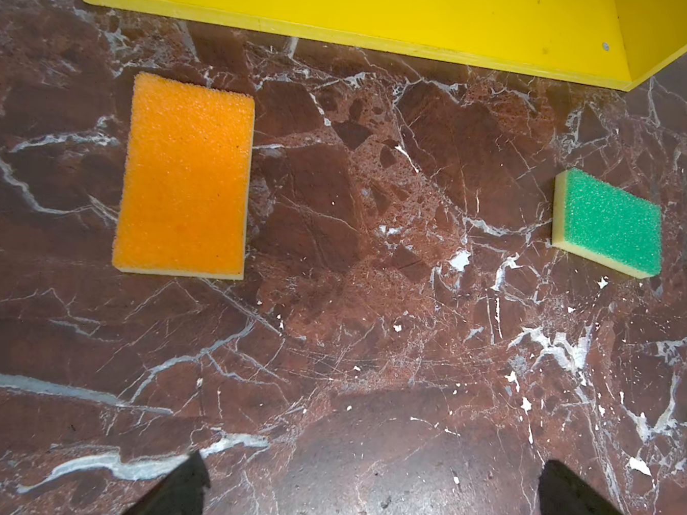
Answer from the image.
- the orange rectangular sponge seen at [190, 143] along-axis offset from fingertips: 17 centimeters
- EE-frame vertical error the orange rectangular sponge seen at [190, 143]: up: 7 centimeters
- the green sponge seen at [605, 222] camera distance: 32 centimeters
